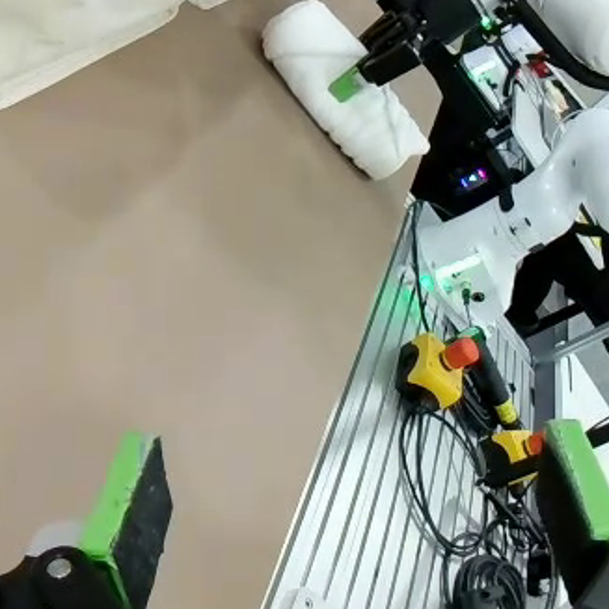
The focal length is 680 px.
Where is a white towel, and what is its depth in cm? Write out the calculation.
Position in the image: (345, 107)
Edges: (284, 9), (397, 169)
Apparent size = √((397 - 284)² + (169 - 9)²) = 196 px
Real size ≈ 20.7 cm
Distance = focal length · real size / apparent size = 680 · 20.7 / 196 = 71.8 cm
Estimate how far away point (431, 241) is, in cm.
111.2
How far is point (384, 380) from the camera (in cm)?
87.1
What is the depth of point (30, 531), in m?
0.276
